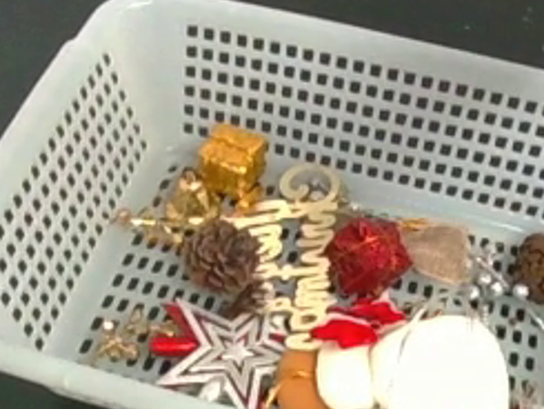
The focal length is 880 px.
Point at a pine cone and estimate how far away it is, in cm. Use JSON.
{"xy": [218, 252], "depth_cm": 49.3}
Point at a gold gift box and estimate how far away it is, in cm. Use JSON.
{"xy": [234, 154], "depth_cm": 54.2}
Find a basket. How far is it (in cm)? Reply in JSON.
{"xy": [436, 132], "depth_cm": 54.0}
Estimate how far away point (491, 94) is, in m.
0.52
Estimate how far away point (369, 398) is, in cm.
46.6
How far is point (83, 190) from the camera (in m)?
0.50
